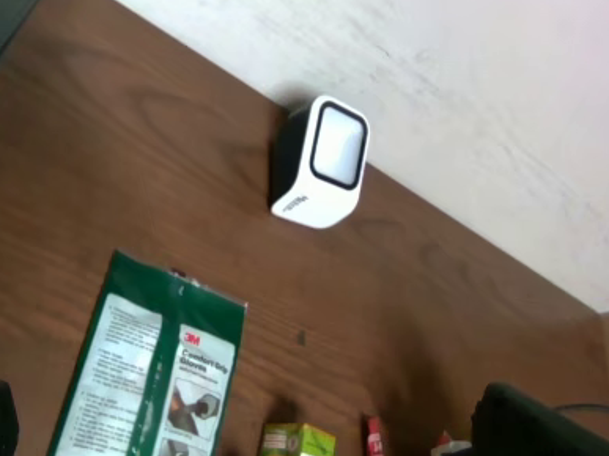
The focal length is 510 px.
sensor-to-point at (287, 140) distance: 57.5 cm
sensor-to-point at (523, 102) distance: 61.2 cm
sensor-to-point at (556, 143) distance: 66.9 cm
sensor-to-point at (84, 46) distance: 46.7 cm
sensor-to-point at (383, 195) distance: 72.0 cm
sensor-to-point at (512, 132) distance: 65.6 cm
